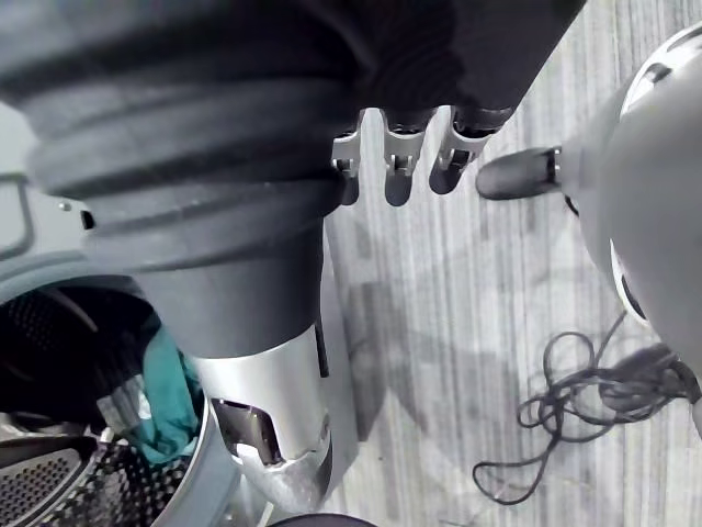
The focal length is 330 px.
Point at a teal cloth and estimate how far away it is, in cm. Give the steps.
Position in the image: (167, 436)
Edges: (144, 393), (196, 403)
Apparent span = √((196 − 144)² + (403 − 393)²) = 53 px
Real span ≈ 6.8 cm
Distance = focal length × real span / apparent span = 330 × 6.8 / 53 = 42.3 cm
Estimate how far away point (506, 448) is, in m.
0.57
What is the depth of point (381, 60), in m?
0.07
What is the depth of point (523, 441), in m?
0.56
